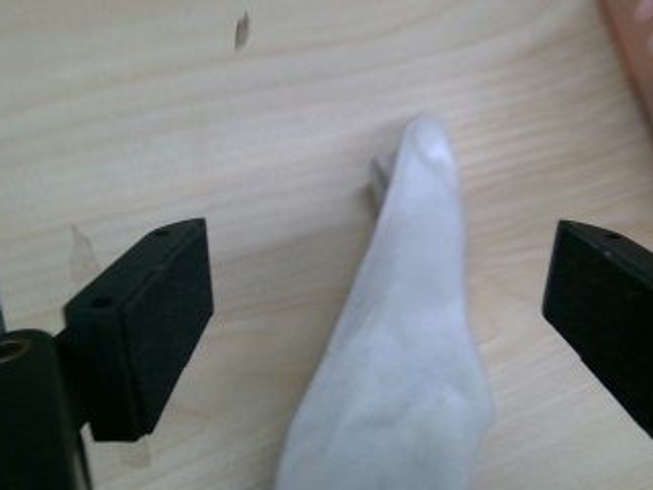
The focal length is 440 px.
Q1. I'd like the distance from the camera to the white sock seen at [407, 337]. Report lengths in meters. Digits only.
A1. 0.170

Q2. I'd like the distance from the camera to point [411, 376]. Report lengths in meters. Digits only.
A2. 0.169

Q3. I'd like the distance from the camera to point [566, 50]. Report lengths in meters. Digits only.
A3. 0.196

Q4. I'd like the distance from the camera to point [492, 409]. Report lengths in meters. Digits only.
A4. 0.169

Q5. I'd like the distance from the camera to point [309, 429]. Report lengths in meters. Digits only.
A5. 0.164

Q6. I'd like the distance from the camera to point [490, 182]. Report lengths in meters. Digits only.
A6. 0.184

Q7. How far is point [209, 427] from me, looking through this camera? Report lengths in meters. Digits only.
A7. 0.163

